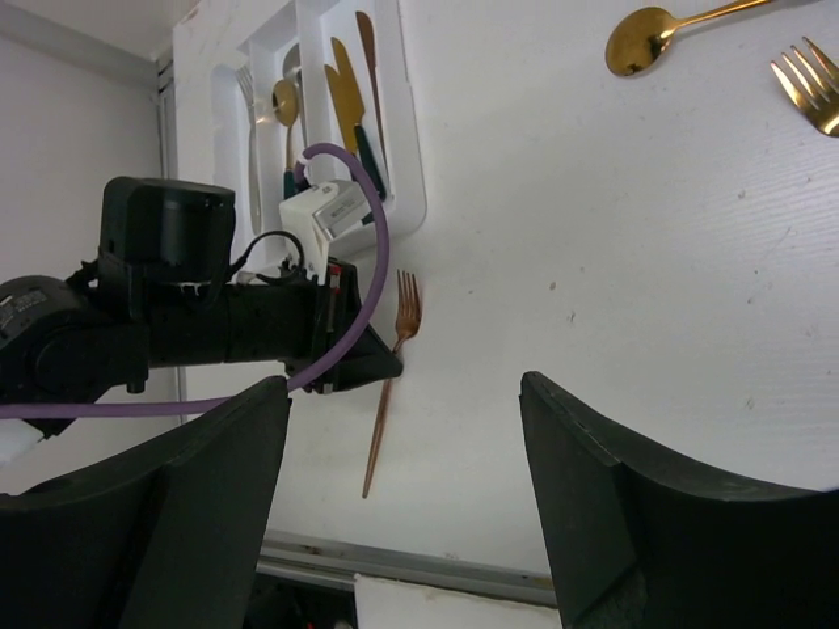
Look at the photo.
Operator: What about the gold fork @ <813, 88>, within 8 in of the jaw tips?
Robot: nope
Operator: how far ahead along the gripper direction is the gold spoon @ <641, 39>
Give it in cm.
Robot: 28 cm
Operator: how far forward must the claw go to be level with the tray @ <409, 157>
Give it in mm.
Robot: 314 mm
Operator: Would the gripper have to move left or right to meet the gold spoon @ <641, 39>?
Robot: right
